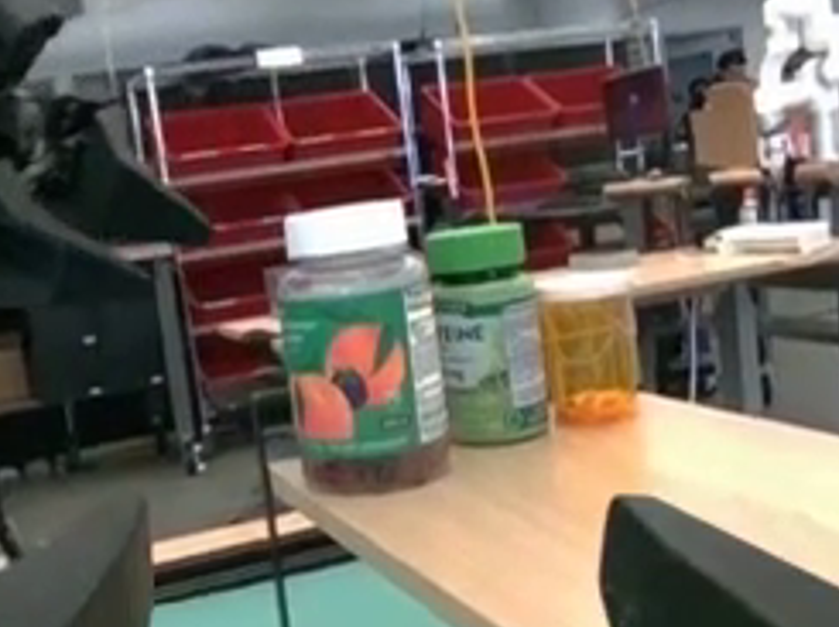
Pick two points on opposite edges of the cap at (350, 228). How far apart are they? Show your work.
Actual size ≈ 5.4 cm
Edges: (285, 237), (407, 222)
Size in the image = √((407 - 285)² + (237 - 222)²) = 123 px
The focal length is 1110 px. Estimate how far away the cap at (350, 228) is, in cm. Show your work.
Distance = focal length × actual size / size in the image = 1110 × 5.4 / 123 = 48.7 cm
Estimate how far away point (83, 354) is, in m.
4.132
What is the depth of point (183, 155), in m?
4.387
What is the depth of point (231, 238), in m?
4.176
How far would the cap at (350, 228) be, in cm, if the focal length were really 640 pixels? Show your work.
Distance = focal length × actual size / size in the image = 640 × 5.4 / 123 = 28.1 cm
